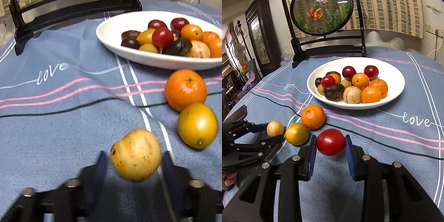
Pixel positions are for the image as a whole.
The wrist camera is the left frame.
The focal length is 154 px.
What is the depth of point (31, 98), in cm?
17.2
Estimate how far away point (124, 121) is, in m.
0.146
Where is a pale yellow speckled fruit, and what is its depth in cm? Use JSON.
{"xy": [137, 154], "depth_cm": 9.9}
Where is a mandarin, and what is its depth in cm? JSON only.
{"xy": [185, 89], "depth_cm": 13.7}
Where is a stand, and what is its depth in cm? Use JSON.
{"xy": [74, 7], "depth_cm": 32.0}
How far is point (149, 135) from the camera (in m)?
0.107
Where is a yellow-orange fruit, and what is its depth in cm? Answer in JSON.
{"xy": [198, 125], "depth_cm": 11.2}
